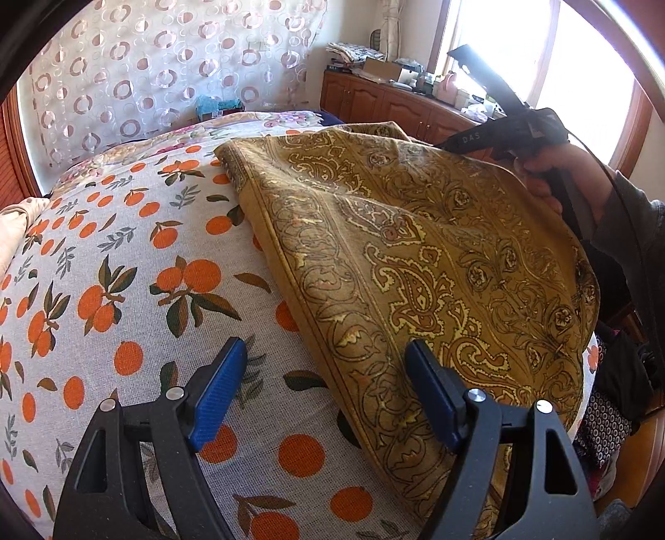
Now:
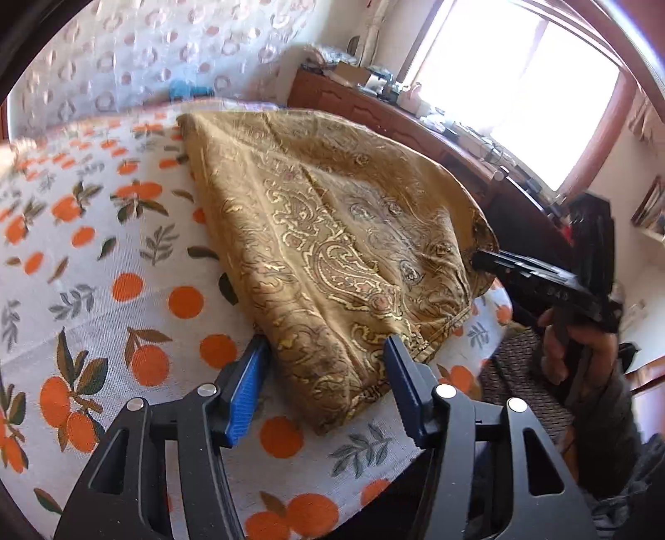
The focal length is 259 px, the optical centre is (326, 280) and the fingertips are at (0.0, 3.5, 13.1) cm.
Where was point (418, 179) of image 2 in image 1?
[520, 217]
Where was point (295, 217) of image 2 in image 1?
[414, 308]
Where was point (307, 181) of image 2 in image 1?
[415, 237]
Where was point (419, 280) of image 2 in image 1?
[541, 364]
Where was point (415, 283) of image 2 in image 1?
[538, 369]
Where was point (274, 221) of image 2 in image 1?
[393, 325]
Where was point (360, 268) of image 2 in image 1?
[491, 368]
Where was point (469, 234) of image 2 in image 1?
[572, 280]
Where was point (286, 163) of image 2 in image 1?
[382, 210]
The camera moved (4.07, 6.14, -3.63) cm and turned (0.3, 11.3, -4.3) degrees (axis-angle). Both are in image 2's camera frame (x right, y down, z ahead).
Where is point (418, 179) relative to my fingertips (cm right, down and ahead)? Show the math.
Same point in image 1: (520, 217)
Lens distortion: significant, but it mostly cancels in the depth
With the camera's turn undone = (520, 217) rotated by (-0.3, -11.3, 4.3) degrees = (453, 237)
Parallax in y = 237 - 179 = 58 px
Pixels from centre = 237 - 280 = -43 px
Depth = (focal length * move down - pixels from centre * move ahead) / parallax = (259 * 6.14 - (-43) * (-3.63)) / 58 = (1590.26 - 156.09) / 58 = 1434.17 / 58 = 24.7 cm
Right of the camera: about 9.7 cm
Down from the camera: about -10.7 cm
From the fingertips = (right, down, depth) - fingertips = (9.7, -10.7, 24.7) - (0.0, 3.5, 13.1) = (9.7, -14.2, 11.6) cm
Would closing now pinch that exact spot? no
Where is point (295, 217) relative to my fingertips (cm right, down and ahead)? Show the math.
Same point in image 1: (414, 308)
Lens distortion: small
With the camera's turn undone = (414, 308) rotated by (-0.3, -11.3, 4.3) degrees = (358, 312)
Parallax in y = 312 - 217 = 95 px
Pixels from centre = 312 - 280 = 32 px
Depth = (focal length * move down - pixels from centre * move ahead) / parallax = (259 * 6.14 - 32 * (-3.63)) / 95 = (1590.26 - (-116.16)) / 95 = 1706.42 / 95 = 18.0 cm
Right of the camera: about -2.3 cm
Down from the camera: about -4.5 cm
From the fingertips = (right, down, depth) - fingertips = (-2.3, -4.5, 18.0) - (0.0, 3.5, 13.1) = (-2.3, -8.0, 4.9) cm
Would closing now pinch that exact spot? no
